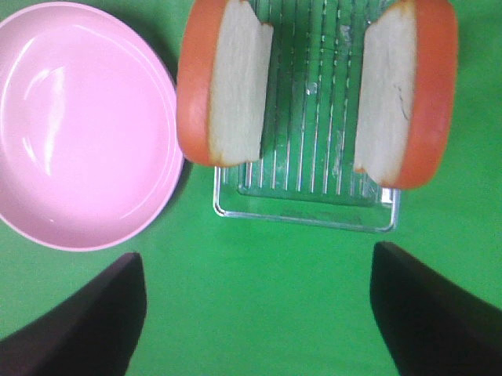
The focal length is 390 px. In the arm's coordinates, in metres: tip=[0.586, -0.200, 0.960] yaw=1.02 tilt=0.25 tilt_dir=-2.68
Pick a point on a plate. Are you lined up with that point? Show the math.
Plate: at (91, 157)
Going straight down, the gripper lands at: (301, 152)
Offset right in the picture ≈ -0.191 m
Offset up in the picture ≈ -0.013 m
Picture right, in the arm's axes = (cos(yaw), sin(yaw)) = (cos(1.02), sin(1.02)) = (0.523, 0.852)
Picture up, in the arm's axes = (-sin(yaw), cos(yaw)) = (-0.852, 0.523)
Move = offset right × picture right + offset up × picture up = -0.191 × (0.523, 0.852) + (-0.013) × (-0.852, 0.523) = (-0.089, -0.170) m
Target = tip + move = (0.586, -0.200) + (-0.089, -0.170) = (0.497, -0.370) m
Length of the move = √((-0.089)² + (-0.170)²) = 0.192 m
Lined up (within 0.02 m)? 0.192 ≥ 0.02, so no
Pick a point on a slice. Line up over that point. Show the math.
Slice: at (225, 48)
Going straight down, the gripper lands at: (301, 152)
Offset right in the picture ≈ -0.036 m
Offset up in the picture ≈ 0.075 m
Picture right, in the arm's axes = (cos(yaw), sin(yaw)) = (cos(1.02), sin(1.02)) = (0.523, 0.852)
Picture up, in the arm's axes = (-sin(yaw), cos(yaw)) = (-0.852, 0.523)
Move = offset right × picture right + offset up × picture up = -0.036 × (0.523, 0.852) + 0.075 × (-0.852, 0.523) = (-0.083, 0.009) m
Target = tip + move = (0.586, -0.200) + (-0.083, 0.009) = (0.503, -0.191) m
Length of the move = √((-0.083)² + 0.009²) = 0.083 m
Lined up before moving (within 0.02 m)? 0.083 ≥ 0.02, so no
